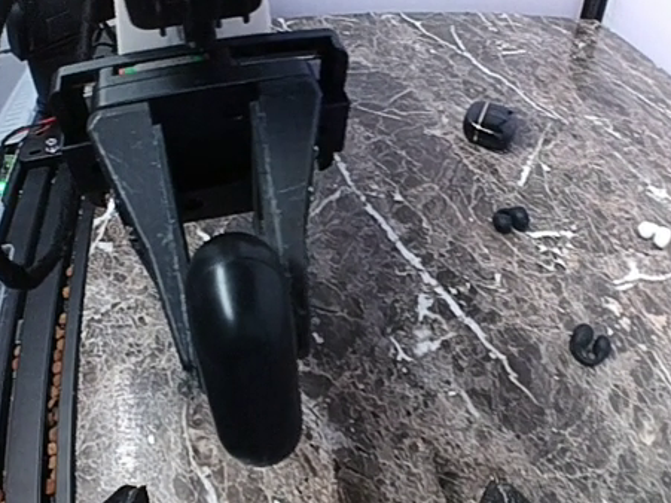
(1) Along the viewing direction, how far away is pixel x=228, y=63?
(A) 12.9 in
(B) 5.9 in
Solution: B
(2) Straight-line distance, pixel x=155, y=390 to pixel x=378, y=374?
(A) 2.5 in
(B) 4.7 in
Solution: B
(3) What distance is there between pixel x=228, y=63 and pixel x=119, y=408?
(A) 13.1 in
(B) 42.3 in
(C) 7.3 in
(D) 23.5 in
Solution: C
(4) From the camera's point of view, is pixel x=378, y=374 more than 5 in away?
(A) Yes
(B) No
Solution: A
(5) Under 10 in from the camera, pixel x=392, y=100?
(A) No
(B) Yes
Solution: A
